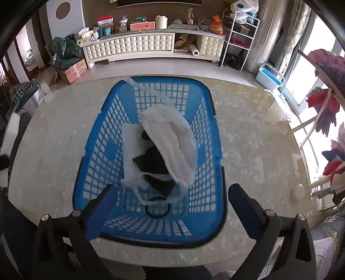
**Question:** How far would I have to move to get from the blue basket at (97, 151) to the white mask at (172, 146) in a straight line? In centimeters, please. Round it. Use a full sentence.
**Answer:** The real-world distance between the blue basket at (97, 151) and the white mask at (172, 146) is approximately 11 cm.

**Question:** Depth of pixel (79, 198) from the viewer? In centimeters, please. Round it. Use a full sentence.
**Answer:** The camera is separated from pixel (79, 198) by 12 cm.

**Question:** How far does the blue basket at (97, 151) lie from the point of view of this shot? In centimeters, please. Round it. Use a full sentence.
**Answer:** From where the picture was taken, the blue basket at (97, 151) is about 17 cm away.

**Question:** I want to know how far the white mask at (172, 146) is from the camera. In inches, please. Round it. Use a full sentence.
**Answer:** The z-distance from the camera to the white mask at (172, 146) is 8 in.

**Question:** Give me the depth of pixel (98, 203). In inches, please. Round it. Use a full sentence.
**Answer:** Pixel (98, 203) lies at roughly 3 in from the camera.

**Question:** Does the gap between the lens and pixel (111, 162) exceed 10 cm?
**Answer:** Yes.

